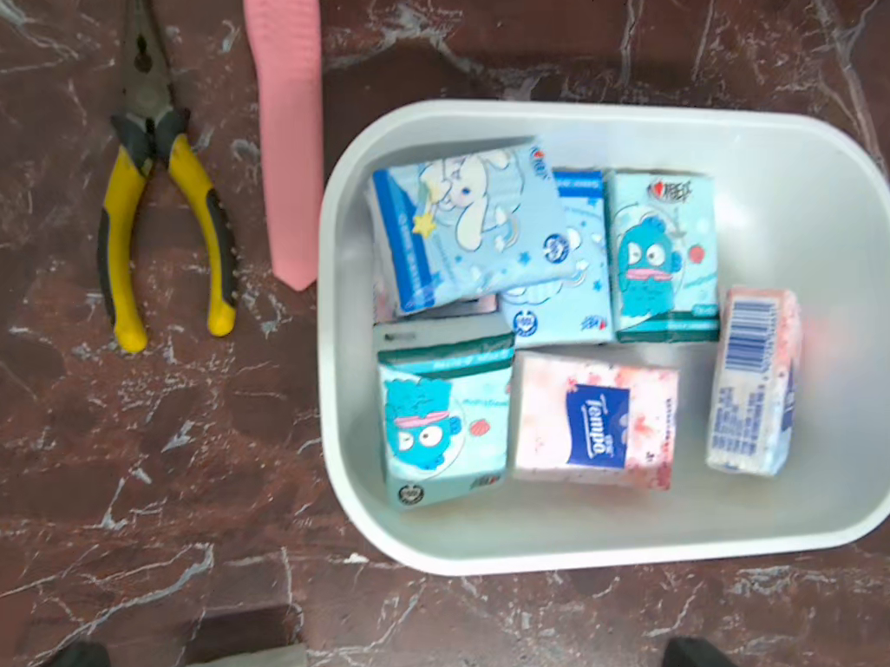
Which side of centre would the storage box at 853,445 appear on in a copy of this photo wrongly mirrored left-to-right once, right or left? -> left
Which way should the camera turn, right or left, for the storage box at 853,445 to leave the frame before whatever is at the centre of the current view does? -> left
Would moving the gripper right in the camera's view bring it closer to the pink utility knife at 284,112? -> no
